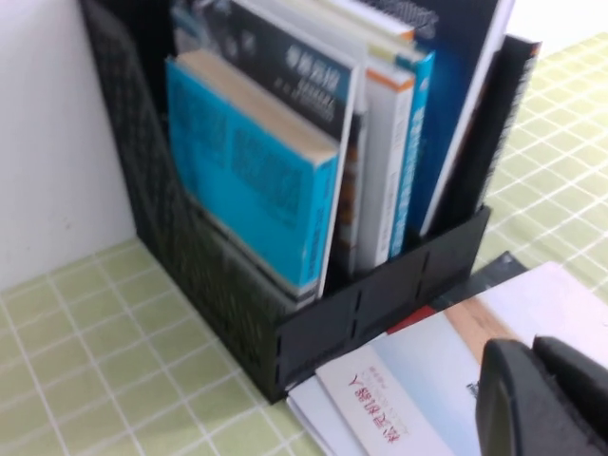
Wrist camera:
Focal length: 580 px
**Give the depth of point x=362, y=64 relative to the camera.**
32.7 cm.

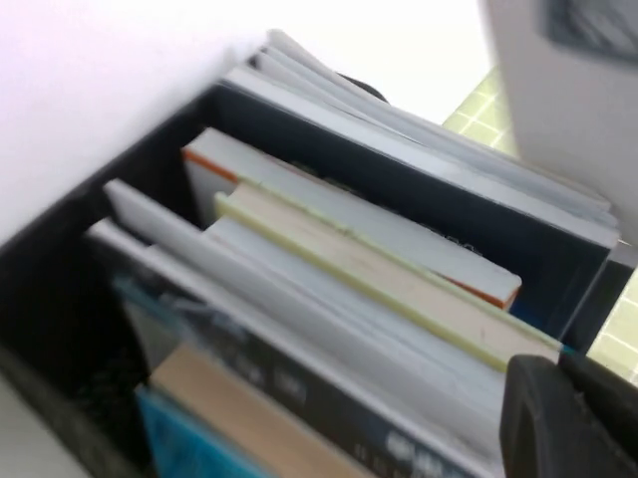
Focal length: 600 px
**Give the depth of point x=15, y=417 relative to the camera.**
36.8 cm.

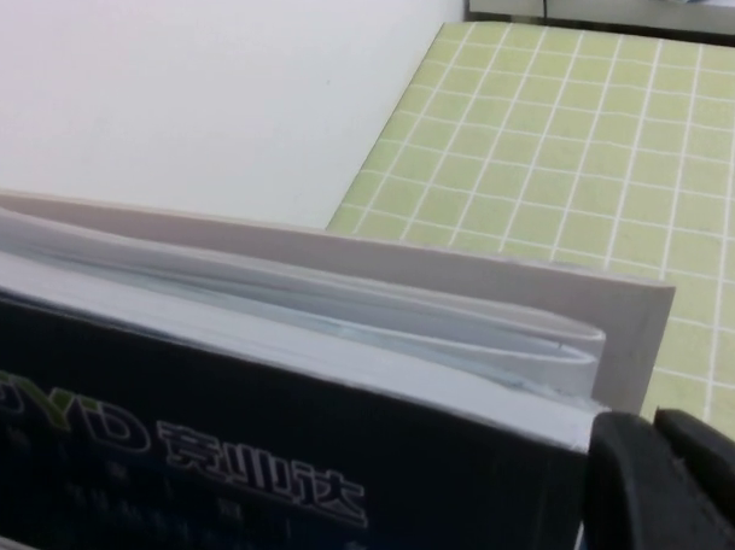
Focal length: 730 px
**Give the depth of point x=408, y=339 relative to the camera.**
15.3 cm.

